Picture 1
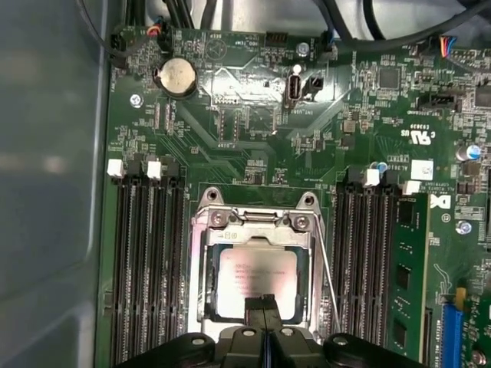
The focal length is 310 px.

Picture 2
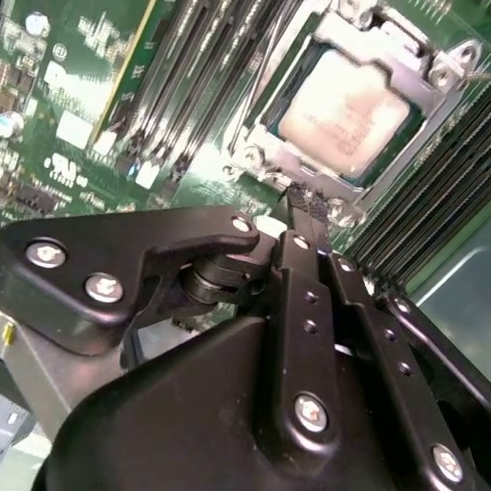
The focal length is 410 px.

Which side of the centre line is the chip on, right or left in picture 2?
right
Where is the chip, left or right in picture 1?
right
